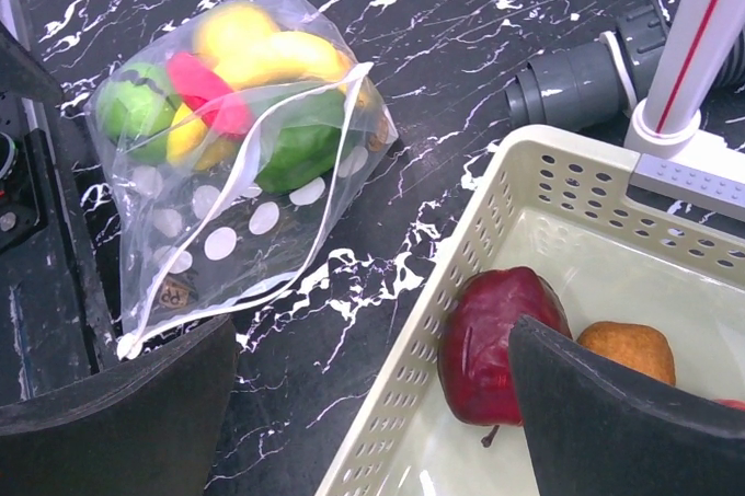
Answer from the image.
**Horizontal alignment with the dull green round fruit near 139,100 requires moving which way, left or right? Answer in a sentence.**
In this image, the dull green round fruit near 139,100 sits on the gripper's left.

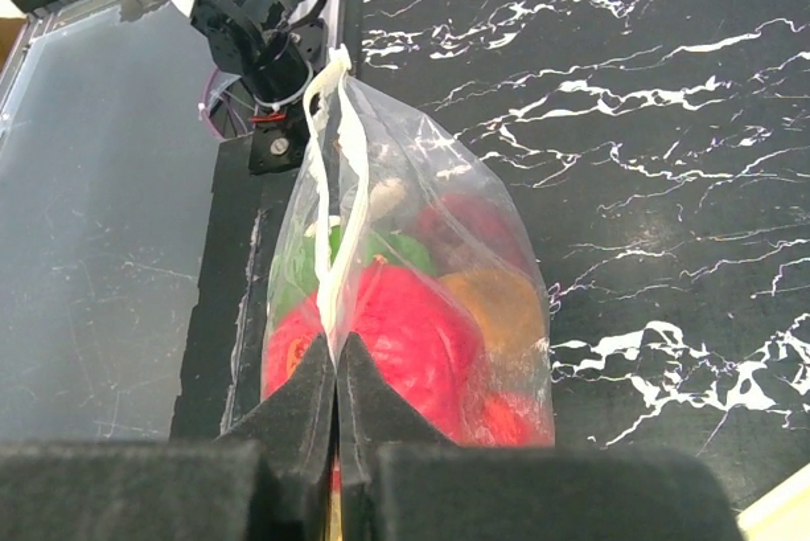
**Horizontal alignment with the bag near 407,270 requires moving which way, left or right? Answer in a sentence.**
In this image, the bag near 407,270 sits on the gripper's right.

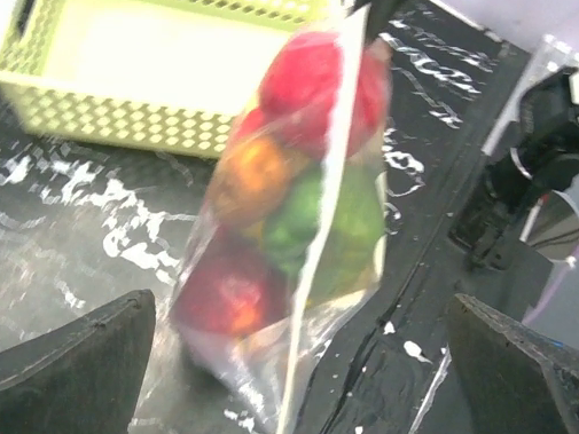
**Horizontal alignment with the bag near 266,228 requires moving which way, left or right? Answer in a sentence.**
In this image, the bag near 266,228 sits on the gripper's left.

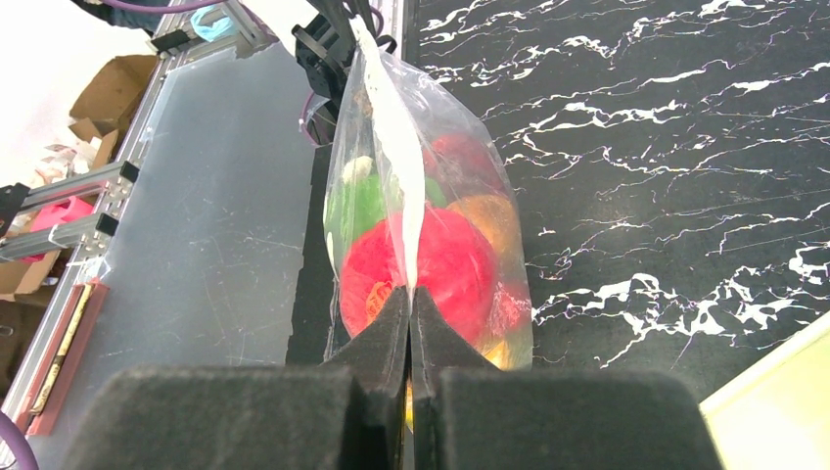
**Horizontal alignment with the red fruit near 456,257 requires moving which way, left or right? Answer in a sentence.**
In this image, the red fruit near 456,257 sits on the gripper's right.

